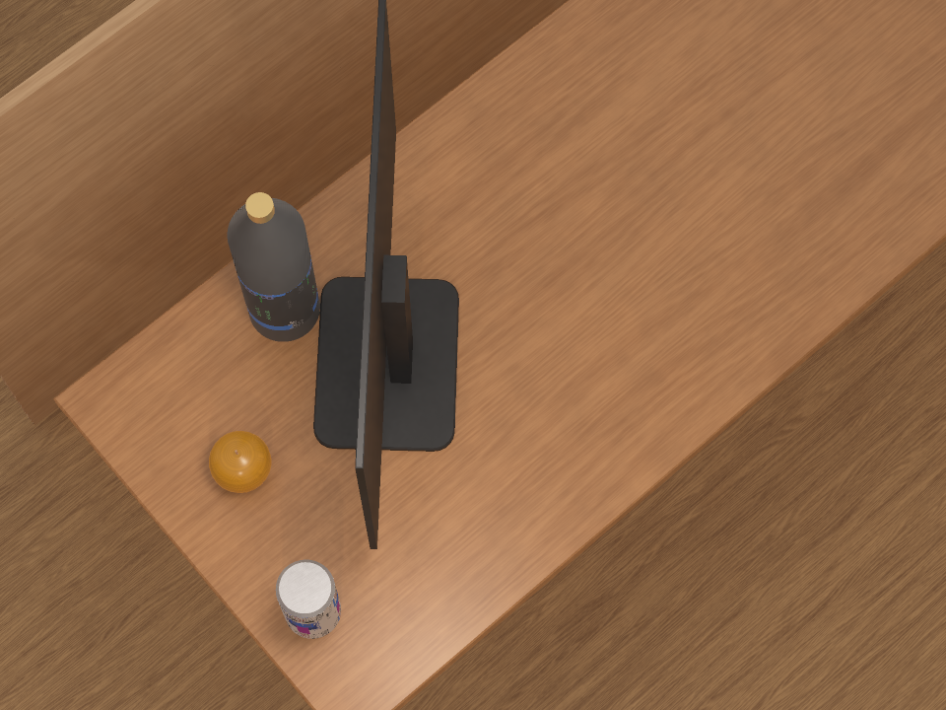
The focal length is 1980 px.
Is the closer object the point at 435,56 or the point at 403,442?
the point at 403,442

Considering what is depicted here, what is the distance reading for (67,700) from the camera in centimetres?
303.0

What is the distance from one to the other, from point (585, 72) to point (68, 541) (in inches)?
46.10

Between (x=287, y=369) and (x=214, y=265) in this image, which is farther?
(x=214, y=265)

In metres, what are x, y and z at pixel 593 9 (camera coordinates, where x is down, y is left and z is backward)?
(-0.450, -0.157, -2.575)

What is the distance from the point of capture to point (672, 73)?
254.3 cm

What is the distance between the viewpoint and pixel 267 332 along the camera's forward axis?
2.398 meters

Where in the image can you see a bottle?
(274, 267)

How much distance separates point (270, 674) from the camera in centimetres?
304.5

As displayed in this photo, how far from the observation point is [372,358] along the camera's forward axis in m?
2.029

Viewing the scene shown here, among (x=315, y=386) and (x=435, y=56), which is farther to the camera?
(x=435, y=56)

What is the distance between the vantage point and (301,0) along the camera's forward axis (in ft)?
8.886

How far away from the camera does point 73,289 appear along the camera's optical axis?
2897 millimetres

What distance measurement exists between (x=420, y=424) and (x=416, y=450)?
3.1cm

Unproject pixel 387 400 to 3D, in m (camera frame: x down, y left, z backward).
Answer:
(0.055, 0.103, -2.382)

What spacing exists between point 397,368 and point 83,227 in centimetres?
65.7

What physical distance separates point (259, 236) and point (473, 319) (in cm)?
36.2

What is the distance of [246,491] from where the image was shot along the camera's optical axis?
7.617 feet
